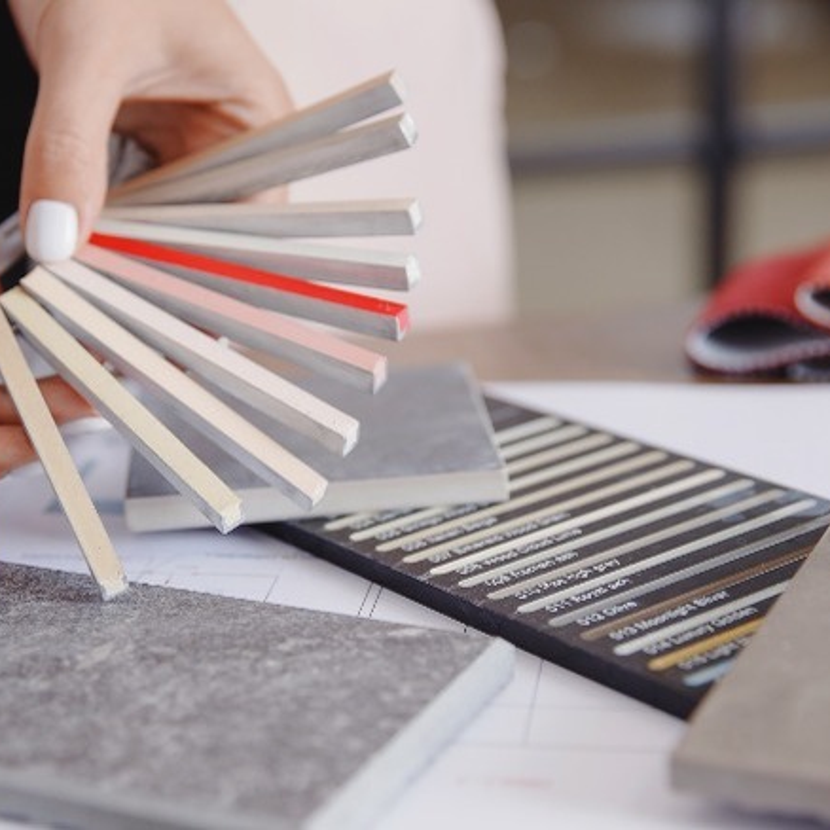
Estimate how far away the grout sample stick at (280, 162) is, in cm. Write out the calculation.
Edges: (107, 205), (412, 119)
Real size ≈ 11.8 cm
Apparent size = sqrt((412 - 107)^2 + (205 - 119)^2) = 317 px
Focal length ≈ 1480 px
Distance = focal length * real size / apparent size = 1480 * 11.8 / 317 = 55.1 cm
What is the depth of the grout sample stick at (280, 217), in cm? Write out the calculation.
Edges: (104, 221), (420, 213)
Real size ≈ 11.4 cm
Apparent size = sqrt((420 - 104)^2 + (221 - 213)^2) = 316 px
Distance = focal length * real size / apparent size = 1480 * 11.4 / 316 = 53.4 cm
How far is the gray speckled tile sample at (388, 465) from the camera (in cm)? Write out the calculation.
Edges: (127, 463), (492, 429)
Real size ≈ 13.7 cm
Apparent size = sqrt((492 - 127)^2 + (463 - 429)^2) = 367 px
Distance = focal length * real size / apparent size = 1480 * 13.7 / 367 = 55.2 cm
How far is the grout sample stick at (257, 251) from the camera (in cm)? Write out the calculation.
Edges: (96, 230), (418, 271)
Real size ≈ 11.2 cm
Apparent size = sqrt((418 - 96)^2 + (271 - 230)^2) = 325 px
Distance = focal length * real size / apparent size = 1480 * 11.2 / 325 = 51.0 cm
